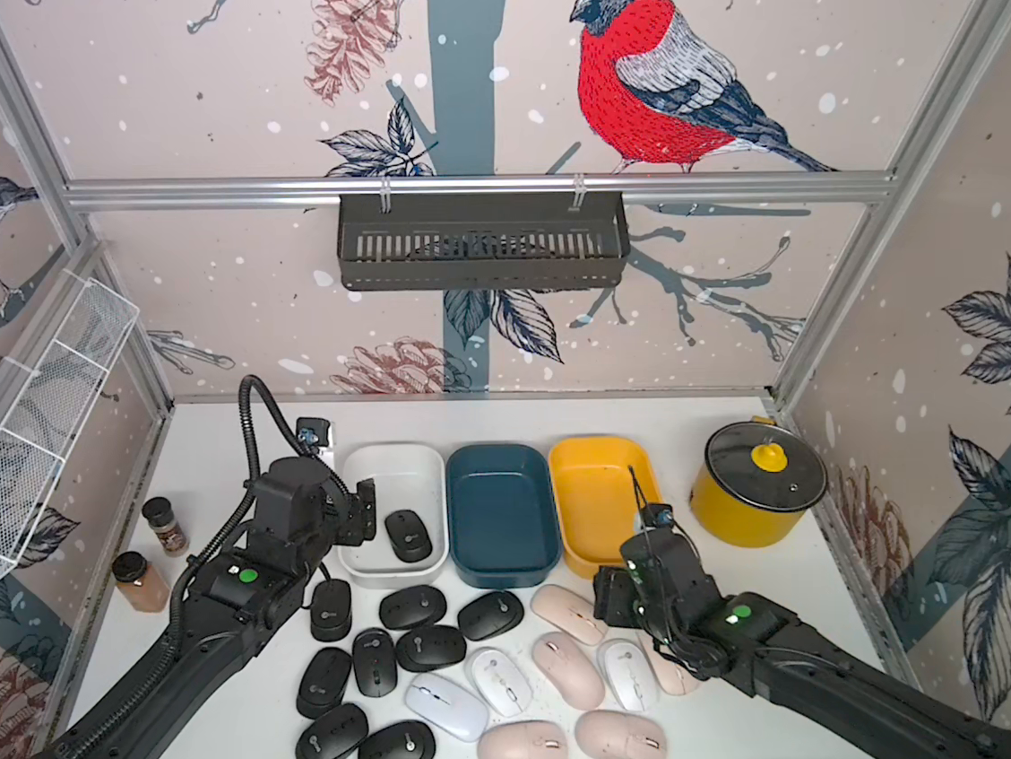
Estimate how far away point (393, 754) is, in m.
0.81
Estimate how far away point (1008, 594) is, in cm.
75.4
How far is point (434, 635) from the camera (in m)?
0.92
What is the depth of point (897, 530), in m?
0.95
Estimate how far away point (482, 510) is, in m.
1.06
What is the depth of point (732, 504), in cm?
93.6
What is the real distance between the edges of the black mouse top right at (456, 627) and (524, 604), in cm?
10.1
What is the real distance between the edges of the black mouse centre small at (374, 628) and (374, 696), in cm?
8.8
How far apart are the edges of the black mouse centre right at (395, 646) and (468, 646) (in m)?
0.10
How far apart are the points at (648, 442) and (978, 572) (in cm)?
48.7
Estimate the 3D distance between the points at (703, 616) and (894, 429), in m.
0.54
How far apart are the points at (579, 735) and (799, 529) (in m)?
0.48
